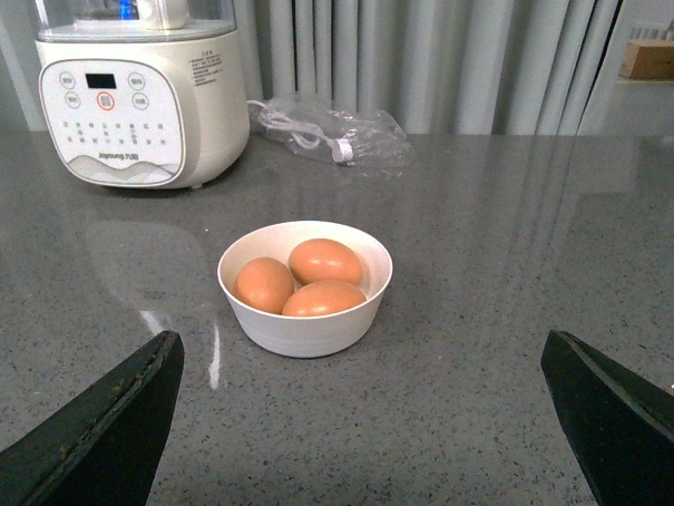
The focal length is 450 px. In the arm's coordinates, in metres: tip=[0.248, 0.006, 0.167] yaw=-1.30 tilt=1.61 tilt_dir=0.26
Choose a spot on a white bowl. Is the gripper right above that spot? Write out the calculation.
White bowl: at (286, 336)
Spot straight below the gripper: below the picture
Gap right in the picture ≈ -0.030 m
Gap up in the picture ≈ 0.136 m
Picture right, in the arm's axes = (cos(yaw), sin(yaw)) = (cos(-1.30), sin(-1.30)) = (0.267, -0.964)
Picture up, in the arm's axes = (-sin(yaw), cos(yaw)) = (0.964, 0.267)
Move = gap right × picture right + gap up × picture up = -0.030 × (0.267, -0.964) + 0.136 × (0.964, 0.267) = (0.123, 0.065) m
New position = tip + move = (0.248, 0.006) + (0.123, 0.065) = (0.371, 0.071) m
Length of the move = √(0.123² + 0.065²) = 0.139 m
Lined up (within 0.02 m)? 0.139 ≥ 0.02, so no
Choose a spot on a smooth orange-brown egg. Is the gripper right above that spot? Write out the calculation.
Smooth orange-brown egg: at (315, 260)
Spot straight below the gripper: below the picture
Gap right in the picture ≈ -0.013 m
Gap up in the picture ≈ 0.205 m
Picture right, in the arm's axes = (cos(yaw), sin(yaw)) = (cos(-1.30), sin(-1.30)) = (0.267, -0.964)
Picture up, in the arm's axes = (-sin(yaw), cos(yaw)) = (0.964, 0.267)
Move = gap right × picture right + gap up × picture up = -0.013 × (0.267, -0.964) + 0.205 × (0.964, 0.267) = (0.194, 0.067) m
New position = tip + move = (0.248, 0.006) + (0.194, 0.067) = (0.442, 0.073) m
Length of the move = √(0.194² + 0.067²) = 0.205 m
Lined up (within 0.02 m)? 0.205 ≥ 0.02, so no
